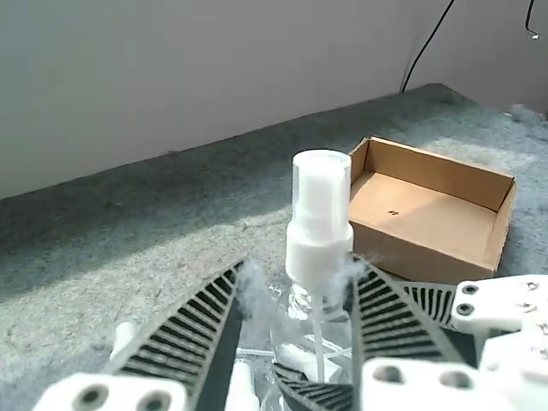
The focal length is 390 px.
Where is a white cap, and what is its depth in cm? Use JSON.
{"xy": [320, 233], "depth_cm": 11.9}
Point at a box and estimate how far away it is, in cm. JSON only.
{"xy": [431, 213], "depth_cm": 40.0}
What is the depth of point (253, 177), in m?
0.45
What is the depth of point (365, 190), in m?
0.43
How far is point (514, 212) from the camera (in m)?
0.41
